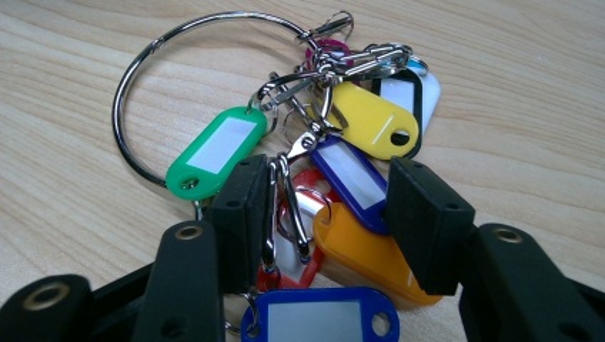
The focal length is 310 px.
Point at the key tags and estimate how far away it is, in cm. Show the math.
Position in the image: (343, 171)
Endpoints: (326, 141), (381, 211)
Size in pixels = sqrt((381 - 326)**2 + (211 - 141)**2) = 89 px
Real size ~ 3.2 cm
Distance from the camera = focal length * real size / size in pixels = 310 * 3.2 / 89 = 11.1 cm
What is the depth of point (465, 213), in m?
0.065
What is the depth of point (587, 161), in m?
0.137
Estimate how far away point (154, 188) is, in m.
0.112
